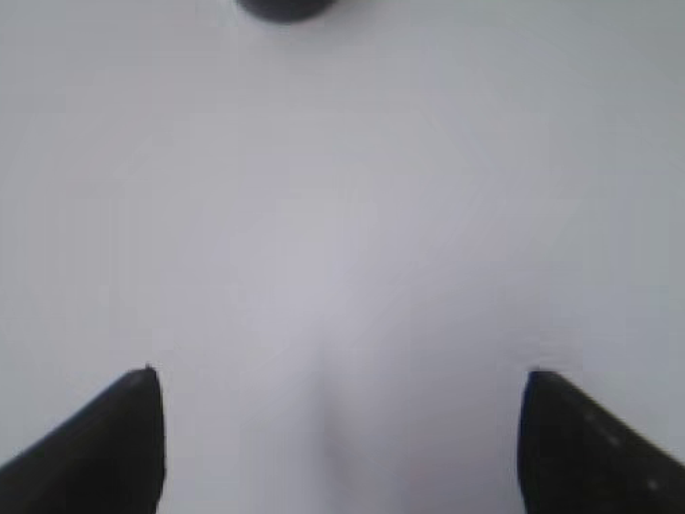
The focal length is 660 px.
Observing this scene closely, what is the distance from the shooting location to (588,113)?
0.261 meters

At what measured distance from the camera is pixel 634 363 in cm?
24.5

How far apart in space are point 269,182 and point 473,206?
84 millimetres

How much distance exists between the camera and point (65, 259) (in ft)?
0.921

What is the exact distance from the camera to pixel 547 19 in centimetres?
26.9

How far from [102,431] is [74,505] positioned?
1.2 cm

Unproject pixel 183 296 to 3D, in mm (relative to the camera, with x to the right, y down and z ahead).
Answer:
(-66, 16, 273)

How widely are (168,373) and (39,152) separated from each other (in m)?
0.114

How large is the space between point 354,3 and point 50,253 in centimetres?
16.9

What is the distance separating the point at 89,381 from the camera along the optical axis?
0.895 ft

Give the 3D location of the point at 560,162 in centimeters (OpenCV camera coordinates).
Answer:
(8.5, -3.7, 25.9)

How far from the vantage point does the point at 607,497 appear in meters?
0.087

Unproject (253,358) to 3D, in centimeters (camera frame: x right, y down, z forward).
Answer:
(-3.6, 4.1, 26.6)

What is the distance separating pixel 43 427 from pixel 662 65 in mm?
287

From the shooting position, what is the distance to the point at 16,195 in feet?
0.941

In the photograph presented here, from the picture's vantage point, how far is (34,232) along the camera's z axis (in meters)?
0.284

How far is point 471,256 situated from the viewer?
0.259m

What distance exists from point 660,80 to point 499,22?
66mm
